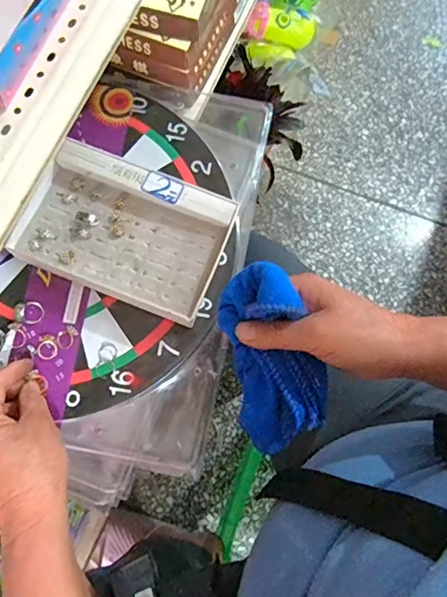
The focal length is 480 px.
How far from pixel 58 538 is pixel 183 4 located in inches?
17.92

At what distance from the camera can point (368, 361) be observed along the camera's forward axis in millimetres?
326

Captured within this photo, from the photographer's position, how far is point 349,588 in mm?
302

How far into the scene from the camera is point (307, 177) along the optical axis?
114.8 centimetres

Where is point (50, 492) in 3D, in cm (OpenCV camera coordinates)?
(-12.1, 13.5, 33.9)

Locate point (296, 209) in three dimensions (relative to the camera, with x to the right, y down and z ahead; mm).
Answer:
(174, -214, 1128)

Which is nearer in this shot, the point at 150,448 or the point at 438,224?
the point at 150,448

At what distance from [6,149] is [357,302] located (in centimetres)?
25.0

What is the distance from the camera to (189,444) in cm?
43.7

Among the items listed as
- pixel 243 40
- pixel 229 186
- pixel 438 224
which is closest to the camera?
pixel 229 186

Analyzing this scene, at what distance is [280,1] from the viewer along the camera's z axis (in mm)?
899

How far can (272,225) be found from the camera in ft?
3.67

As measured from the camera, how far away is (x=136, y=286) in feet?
1.43

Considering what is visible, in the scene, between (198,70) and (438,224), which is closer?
(198,70)

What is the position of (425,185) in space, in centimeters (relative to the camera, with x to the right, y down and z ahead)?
(48.9, -27.5, 114.7)

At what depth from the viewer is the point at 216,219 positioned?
44.1cm

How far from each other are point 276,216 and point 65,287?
2.425 feet

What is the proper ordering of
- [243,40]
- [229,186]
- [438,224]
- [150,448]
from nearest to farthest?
[150,448], [229,186], [243,40], [438,224]

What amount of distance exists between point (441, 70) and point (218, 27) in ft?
3.12

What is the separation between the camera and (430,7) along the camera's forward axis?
125.5 centimetres

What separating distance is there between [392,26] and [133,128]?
3.548ft

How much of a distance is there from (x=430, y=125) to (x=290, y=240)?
0.48 m

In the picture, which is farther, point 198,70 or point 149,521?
point 149,521
